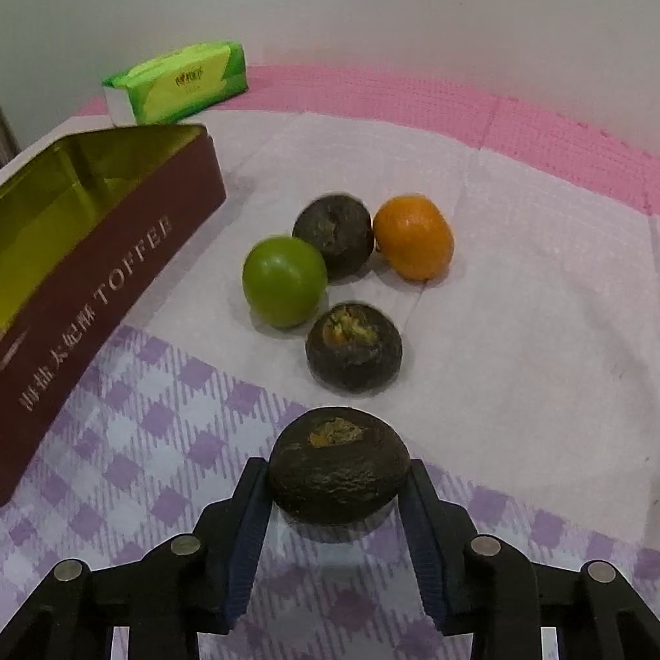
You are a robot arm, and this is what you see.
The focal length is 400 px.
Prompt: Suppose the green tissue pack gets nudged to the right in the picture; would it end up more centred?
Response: yes

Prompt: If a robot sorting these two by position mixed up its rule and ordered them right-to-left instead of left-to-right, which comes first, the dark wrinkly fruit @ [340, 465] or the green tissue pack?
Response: the dark wrinkly fruit

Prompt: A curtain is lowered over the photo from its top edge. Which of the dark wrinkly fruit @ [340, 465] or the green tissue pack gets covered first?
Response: the green tissue pack

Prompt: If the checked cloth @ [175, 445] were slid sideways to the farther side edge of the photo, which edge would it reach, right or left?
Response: right

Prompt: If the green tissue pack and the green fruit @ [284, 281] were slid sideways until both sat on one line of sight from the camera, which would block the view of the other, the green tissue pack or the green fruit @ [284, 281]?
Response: the green fruit

